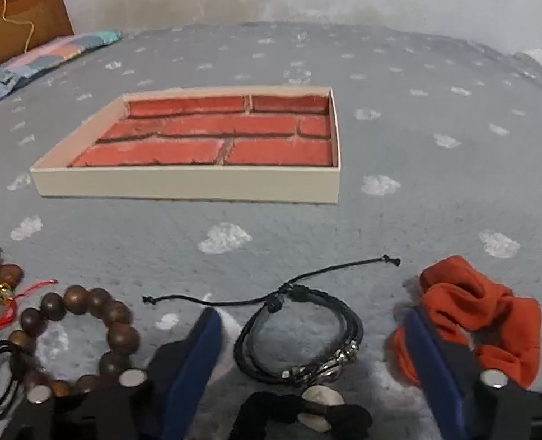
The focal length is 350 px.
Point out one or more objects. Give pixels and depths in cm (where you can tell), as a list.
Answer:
- black cord bracelet [304, 343]
- orange scrunchie [482, 322]: 14.5 cm
- shallow tray [194, 190]: 30.0 cm

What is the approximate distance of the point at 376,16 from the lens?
4.202ft

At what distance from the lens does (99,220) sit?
288 millimetres

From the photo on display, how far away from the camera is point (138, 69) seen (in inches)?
30.54

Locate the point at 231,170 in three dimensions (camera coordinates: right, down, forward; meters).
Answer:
(-0.033, -0.041, 0.283)

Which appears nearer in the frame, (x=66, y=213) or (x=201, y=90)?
(x=66, y=213)

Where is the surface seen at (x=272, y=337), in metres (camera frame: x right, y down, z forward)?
(0.000, 0.067, 0.188)

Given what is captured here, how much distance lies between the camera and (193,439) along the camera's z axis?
5.54 inches

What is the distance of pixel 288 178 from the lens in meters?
0.282

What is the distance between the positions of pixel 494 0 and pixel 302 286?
5.572ft

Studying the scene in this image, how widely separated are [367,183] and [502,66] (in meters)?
0.988

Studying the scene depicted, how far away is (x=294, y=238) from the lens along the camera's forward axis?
0.851ft

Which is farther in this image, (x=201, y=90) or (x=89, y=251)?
(x=201, y=90)

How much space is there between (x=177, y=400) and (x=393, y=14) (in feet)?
5.302

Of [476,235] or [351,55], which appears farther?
[351,55]

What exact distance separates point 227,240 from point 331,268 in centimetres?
8.3

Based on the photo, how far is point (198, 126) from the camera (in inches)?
17.44

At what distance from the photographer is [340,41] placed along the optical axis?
958 millimetres
